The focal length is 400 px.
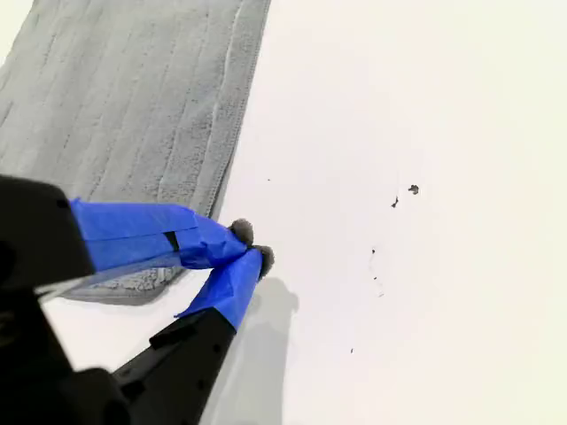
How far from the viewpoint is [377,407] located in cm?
13.6

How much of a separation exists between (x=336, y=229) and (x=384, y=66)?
0.252 feet

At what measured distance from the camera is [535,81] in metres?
0.145

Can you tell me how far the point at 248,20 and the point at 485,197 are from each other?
165mm

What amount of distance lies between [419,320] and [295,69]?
5.30 inches

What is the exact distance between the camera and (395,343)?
139 millimetres

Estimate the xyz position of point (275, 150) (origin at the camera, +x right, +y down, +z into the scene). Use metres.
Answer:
(-0.005, -0.030, 0.193)

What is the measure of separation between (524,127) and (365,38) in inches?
3.32

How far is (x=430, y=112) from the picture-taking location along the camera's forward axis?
6.34 inches

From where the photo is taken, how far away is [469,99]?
0.155 meters

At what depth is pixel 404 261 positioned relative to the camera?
0.147 meters

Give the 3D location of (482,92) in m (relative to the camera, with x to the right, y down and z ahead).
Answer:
(0.075, -0.046, 0.153)

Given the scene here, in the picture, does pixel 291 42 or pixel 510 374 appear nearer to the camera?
pixel 510 374

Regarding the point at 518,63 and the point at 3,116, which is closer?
the point at 518,63

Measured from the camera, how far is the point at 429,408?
12.8cm

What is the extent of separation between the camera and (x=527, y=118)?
0.142 m

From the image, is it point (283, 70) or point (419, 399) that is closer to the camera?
point (419, 399)

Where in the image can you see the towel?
(133, 97)
